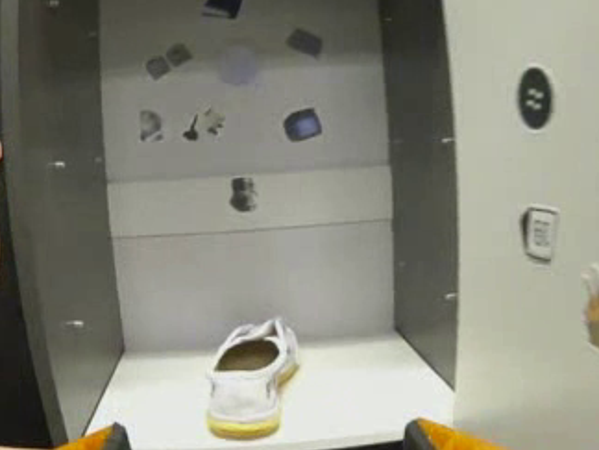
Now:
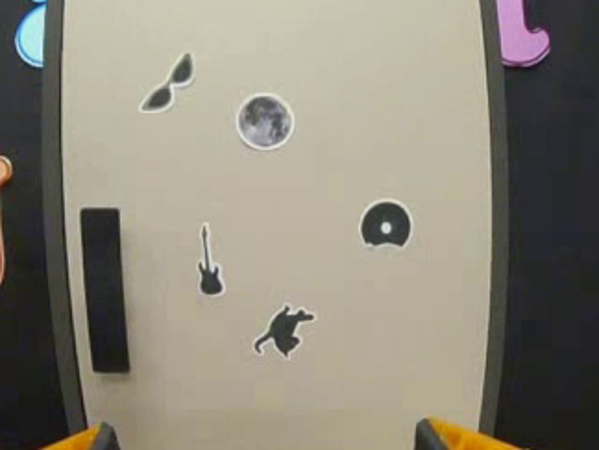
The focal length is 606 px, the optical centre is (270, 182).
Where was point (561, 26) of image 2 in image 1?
out of view
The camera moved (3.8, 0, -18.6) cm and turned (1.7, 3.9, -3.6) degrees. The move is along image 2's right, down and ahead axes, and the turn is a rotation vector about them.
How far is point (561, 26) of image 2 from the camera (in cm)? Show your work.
Match in image 1: out of view, so can't triangulate
Depth by eye ≈ 120.5 cm
